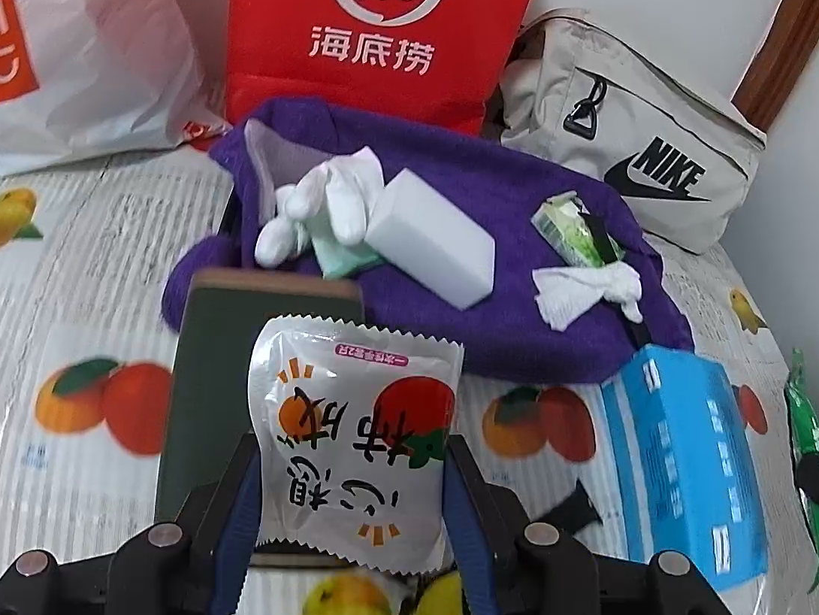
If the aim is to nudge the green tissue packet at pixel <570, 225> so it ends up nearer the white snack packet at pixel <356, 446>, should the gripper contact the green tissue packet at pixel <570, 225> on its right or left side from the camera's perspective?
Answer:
Right.
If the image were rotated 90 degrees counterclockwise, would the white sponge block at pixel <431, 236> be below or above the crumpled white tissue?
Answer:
Below.
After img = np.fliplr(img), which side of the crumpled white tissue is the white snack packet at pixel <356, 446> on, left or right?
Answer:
Right.
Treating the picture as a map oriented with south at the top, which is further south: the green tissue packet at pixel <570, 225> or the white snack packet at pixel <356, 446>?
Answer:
The green tissue packet.
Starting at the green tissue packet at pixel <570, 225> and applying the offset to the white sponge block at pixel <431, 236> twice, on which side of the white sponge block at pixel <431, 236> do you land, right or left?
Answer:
Left.
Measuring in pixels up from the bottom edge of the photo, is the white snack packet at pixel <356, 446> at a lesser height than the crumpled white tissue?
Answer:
Yes.
